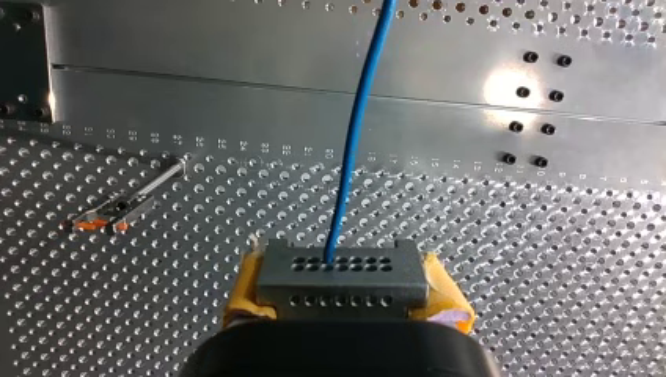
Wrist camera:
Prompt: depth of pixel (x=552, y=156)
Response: 17.4 inches or so.

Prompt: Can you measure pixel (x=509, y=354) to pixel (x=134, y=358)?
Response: I get 15.7 inches.

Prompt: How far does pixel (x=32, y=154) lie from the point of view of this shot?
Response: It's 17.2 inches away.

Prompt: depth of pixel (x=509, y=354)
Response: Maybe 20.0 inches.

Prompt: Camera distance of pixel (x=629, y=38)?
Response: It's roughly 16.2 inches from the lens.

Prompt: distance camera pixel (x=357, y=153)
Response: Approximately 17.3 inches.

